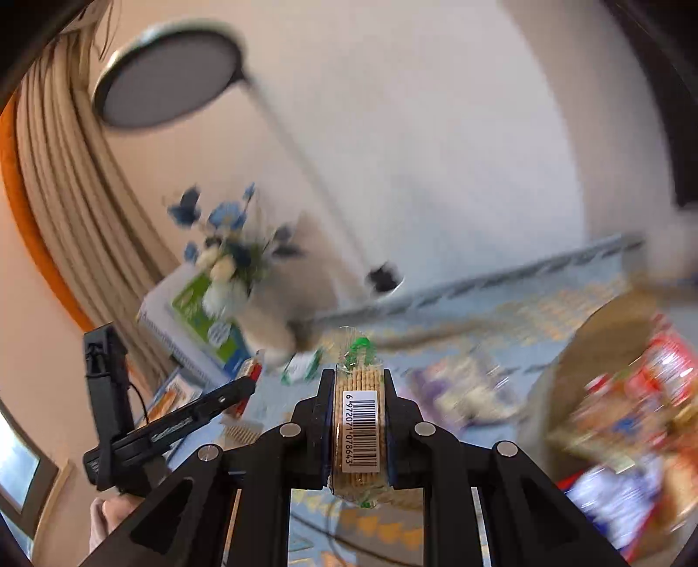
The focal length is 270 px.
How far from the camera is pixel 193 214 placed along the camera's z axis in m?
0.43

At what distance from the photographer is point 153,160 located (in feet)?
1.52

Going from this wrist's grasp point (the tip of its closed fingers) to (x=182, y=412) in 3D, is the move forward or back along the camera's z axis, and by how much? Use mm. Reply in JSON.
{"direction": "forward", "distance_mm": 26}

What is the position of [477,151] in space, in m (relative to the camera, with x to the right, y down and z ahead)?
(0.146, -0.180, 0.247)

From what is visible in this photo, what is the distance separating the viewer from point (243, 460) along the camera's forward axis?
0.230 ft

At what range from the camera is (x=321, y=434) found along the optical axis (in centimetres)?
8.1

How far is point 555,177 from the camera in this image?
21.6 centimetres

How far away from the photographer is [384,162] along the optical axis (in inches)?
12.04

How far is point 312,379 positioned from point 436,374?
0.860 feet

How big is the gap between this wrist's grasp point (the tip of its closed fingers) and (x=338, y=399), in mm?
29

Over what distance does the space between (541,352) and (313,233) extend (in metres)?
0.38

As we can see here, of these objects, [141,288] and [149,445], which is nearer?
[149,445]

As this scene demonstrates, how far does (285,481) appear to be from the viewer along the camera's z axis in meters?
0.06

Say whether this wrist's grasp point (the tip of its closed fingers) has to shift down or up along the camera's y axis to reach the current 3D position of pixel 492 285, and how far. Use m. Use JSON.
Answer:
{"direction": "up", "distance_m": 0.064}

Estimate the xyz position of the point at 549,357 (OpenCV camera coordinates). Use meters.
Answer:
(0.233, 0.057, 0.251)

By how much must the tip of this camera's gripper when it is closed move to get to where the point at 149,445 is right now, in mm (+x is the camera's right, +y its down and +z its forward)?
(-143, 60, 4)

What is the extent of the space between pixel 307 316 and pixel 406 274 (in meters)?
0.22

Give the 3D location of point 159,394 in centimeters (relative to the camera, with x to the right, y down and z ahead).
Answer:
(-56.2, 25.2, 62.0)

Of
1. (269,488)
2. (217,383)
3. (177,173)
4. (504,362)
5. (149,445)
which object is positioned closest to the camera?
(269,488)

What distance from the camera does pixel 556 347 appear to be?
25.0cm

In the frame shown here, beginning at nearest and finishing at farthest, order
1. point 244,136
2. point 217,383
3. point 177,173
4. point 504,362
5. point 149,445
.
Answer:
point 149,445, point 504,362, point 244,136, point 177,173, point 217,383

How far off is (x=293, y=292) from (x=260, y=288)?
0.329 ft

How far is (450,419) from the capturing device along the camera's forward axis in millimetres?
224

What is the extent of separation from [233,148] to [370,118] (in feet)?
0.83

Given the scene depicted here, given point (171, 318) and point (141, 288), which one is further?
point (141, 288)

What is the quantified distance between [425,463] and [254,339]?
476 millimetres

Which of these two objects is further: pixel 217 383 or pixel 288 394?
pixel 217 383
